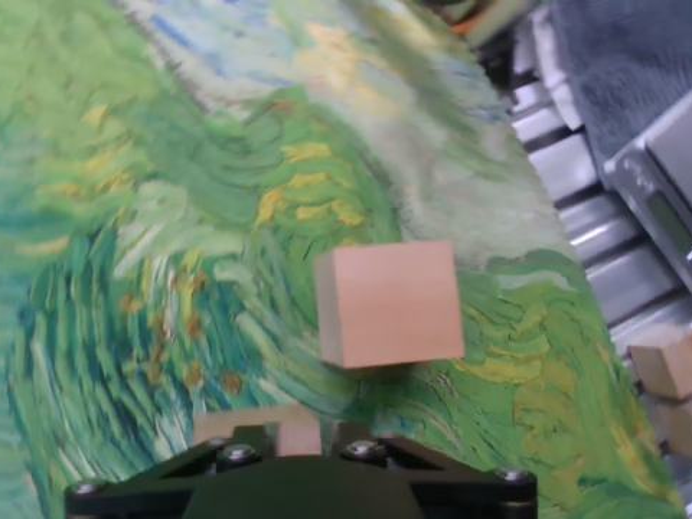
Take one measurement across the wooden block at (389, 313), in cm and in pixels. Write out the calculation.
Real size ≈ 5.6 cm
Endpoints: (383, 245), (394, 363)
Size in pixels = √((394 - 383)² + (363 - 245)²) = 119 px
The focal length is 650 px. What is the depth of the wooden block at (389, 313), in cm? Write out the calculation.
Depth = focal length · real size / size in pixels = 650 · 5.6 / 119 = 30.6 cm
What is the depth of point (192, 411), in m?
0.347
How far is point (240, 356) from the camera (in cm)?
35.4
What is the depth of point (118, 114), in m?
0.354
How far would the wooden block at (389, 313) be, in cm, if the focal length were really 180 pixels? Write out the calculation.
Depth = focal length · real size / size in pixels = 180 · 5.6 / 119 = 8.5 cm
